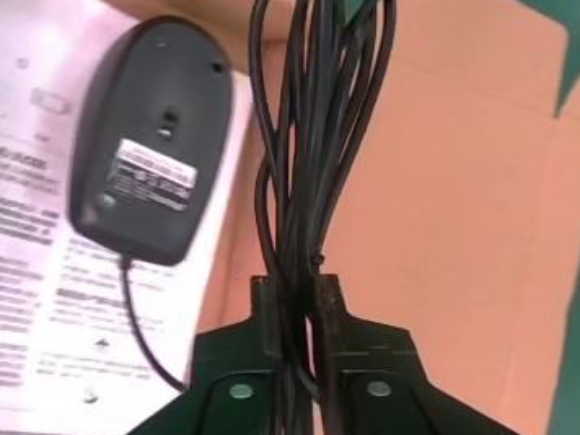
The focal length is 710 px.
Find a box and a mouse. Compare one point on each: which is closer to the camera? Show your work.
Box: pixel (456, 237), depth ≈ 37.4 cm
Mouse: pixel (158, 98), depth ≈ 27.8 cm
Compare the depths: 27.8 < 37.4
Closer to the camera: mouse
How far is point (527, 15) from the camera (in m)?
0.373
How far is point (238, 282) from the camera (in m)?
0.351
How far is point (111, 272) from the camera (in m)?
0.309
